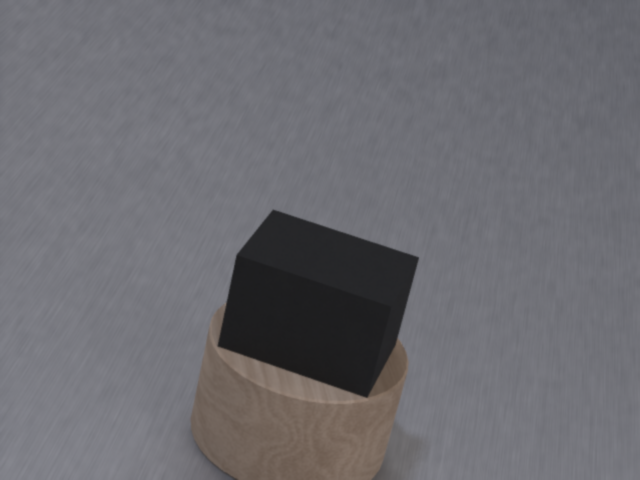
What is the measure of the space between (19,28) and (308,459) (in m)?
0.287

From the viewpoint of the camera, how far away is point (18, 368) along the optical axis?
0.424 meters

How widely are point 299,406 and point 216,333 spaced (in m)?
0.031

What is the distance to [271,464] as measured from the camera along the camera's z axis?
15.59 inches

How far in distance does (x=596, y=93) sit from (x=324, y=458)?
335 mm

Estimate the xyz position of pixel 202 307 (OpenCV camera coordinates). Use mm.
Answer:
(-34, 20, 470)

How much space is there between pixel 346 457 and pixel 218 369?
0.038m

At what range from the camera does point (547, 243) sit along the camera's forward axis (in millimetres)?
553

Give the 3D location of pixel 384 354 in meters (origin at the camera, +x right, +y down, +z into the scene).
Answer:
(0.016, 0.028, 0.398)

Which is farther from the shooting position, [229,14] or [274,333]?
[229,14]

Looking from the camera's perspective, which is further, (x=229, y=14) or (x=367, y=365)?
(x=229, y=14)

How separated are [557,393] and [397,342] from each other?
7.3 centimetres

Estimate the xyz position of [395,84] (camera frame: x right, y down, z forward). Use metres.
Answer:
(0.030, -0.063, 0.650)

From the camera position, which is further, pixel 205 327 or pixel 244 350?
pixel 205 327

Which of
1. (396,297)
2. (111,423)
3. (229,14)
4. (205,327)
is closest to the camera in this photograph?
(396,297)

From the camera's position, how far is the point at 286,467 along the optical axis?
0.396 meters

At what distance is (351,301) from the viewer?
382 mm

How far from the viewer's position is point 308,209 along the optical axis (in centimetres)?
53.8

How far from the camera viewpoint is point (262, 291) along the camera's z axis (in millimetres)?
388

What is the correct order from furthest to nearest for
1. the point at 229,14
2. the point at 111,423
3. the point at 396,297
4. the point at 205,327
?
the point at 229,14, the point at 205,327, the point at 111,423, the point at 396,297

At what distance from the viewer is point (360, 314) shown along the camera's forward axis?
38.3 cm

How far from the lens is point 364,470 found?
0.406 metres

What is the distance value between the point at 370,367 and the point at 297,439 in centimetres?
2.5
